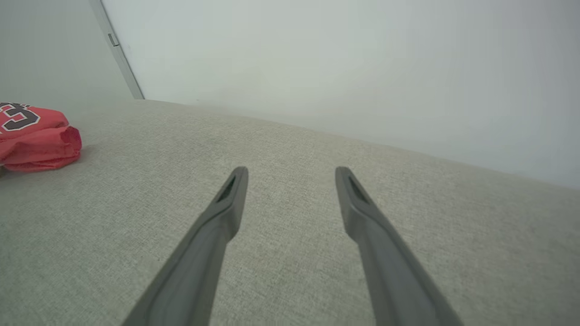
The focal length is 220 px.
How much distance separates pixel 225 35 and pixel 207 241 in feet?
1.775

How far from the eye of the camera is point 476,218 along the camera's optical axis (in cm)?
19.2

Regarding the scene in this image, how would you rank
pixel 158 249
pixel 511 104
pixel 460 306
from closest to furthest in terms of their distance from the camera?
1. pixel 460 306
2. pixel 158 249
3. pixel 511 104

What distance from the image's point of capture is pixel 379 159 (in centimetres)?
27.3

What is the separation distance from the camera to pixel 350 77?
1.383ft

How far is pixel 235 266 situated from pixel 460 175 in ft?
0.838

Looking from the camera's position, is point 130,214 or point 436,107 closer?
point 130,214

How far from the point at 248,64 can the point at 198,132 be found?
9.83 inches

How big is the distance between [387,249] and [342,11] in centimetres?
41.6

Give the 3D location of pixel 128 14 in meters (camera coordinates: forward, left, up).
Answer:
(0.600, 0.448, 0.410)

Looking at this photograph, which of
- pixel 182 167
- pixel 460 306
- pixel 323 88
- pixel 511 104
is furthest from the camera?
pixel 323 88

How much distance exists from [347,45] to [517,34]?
0.782ft

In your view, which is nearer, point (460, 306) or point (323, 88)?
point (460, 306)

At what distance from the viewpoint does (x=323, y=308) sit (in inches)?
5.49

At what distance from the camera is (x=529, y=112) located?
1.062ft

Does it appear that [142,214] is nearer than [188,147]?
Yes

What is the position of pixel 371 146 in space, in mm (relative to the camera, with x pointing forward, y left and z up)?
(307, -115, 20)

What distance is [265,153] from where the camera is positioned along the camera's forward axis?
0.284m

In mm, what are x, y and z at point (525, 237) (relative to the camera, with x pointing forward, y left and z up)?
(173, -197, -64)

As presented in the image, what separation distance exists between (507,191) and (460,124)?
197mm

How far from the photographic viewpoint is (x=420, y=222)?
0.621 ft

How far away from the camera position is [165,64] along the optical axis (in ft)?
2.102

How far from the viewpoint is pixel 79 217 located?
0.682 feet
